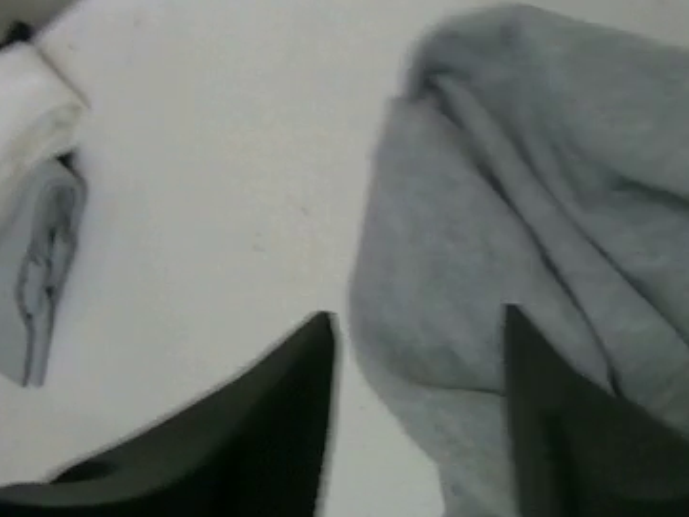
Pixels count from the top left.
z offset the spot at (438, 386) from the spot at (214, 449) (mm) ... 168
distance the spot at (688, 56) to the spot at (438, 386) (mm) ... 132
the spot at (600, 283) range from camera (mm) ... 228
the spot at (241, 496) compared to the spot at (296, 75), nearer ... spot at (241, 496)
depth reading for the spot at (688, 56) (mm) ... 207
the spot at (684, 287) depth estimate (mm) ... 223
